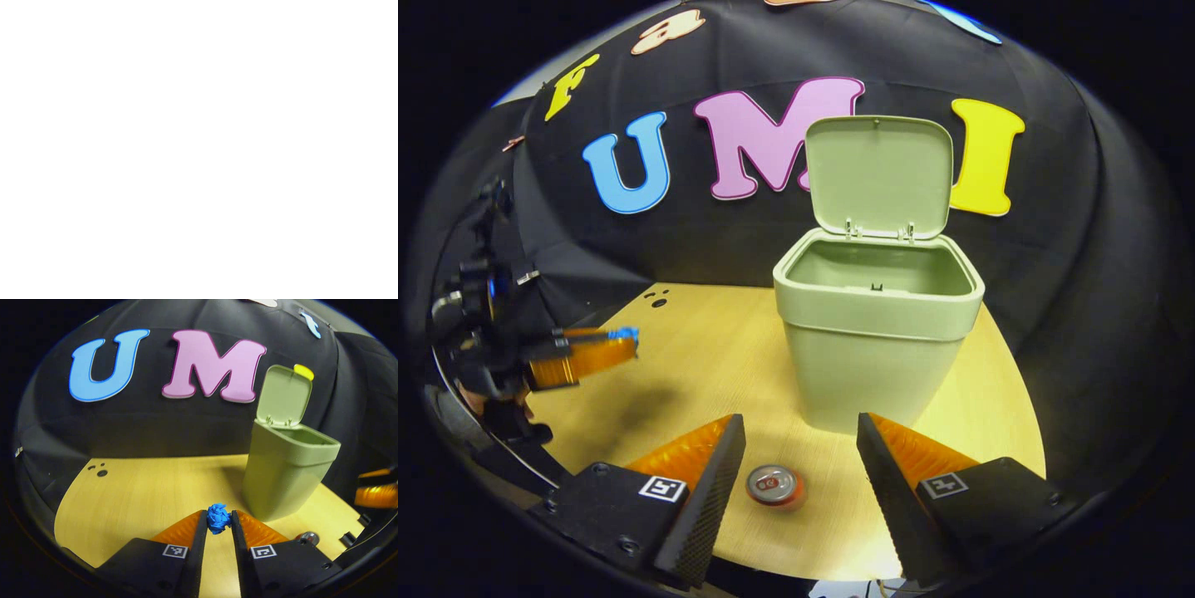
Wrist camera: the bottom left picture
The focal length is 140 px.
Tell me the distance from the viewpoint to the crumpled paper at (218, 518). Somewhere near 5 in.
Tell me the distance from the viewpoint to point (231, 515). Somewhere near 5 in.
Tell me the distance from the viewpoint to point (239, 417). Somewhere near 21 in.
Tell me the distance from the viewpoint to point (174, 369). Somewhere near 15 in.
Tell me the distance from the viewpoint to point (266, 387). Somewhere near 12 in.
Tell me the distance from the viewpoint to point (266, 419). Somewhere near 14 in.
